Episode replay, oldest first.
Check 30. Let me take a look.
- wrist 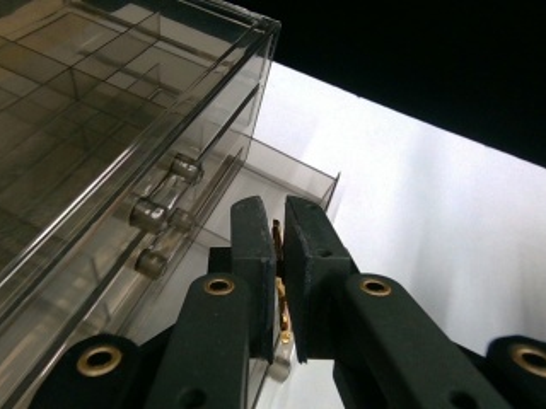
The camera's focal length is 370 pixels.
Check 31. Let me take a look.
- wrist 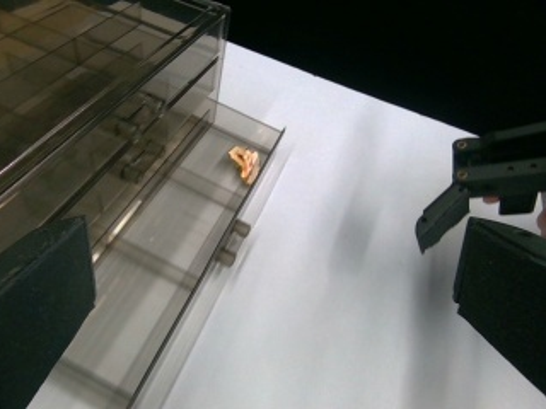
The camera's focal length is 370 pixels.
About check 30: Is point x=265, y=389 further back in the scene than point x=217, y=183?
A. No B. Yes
A. No

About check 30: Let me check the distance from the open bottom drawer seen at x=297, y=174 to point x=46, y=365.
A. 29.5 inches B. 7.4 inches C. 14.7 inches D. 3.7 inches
B. 7.4 inches

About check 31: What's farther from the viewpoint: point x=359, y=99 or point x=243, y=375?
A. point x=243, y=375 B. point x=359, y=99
B. point x=359, y=99

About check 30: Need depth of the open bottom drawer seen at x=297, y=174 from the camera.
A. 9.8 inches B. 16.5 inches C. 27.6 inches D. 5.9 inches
A. 9.8 inches

